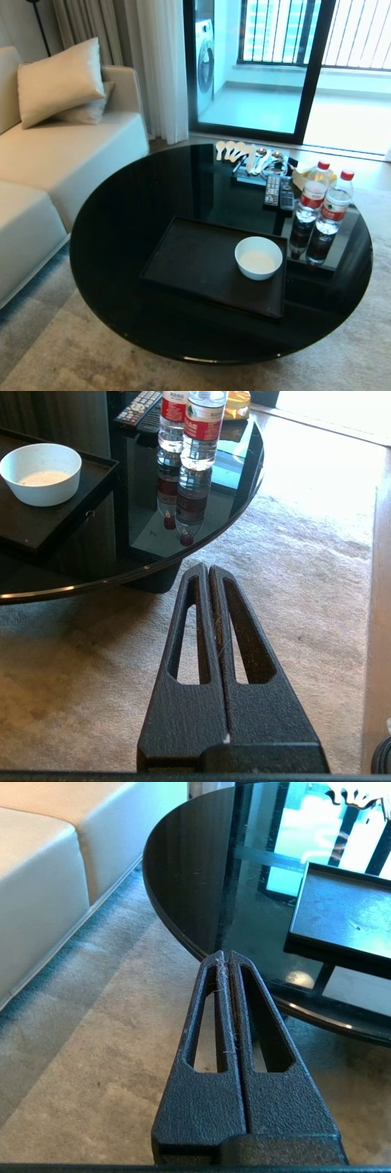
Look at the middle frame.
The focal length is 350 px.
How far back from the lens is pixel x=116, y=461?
60.4cm
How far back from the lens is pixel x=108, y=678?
81.1cm
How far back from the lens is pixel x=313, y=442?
173.8cm
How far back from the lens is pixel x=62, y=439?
66.2cm
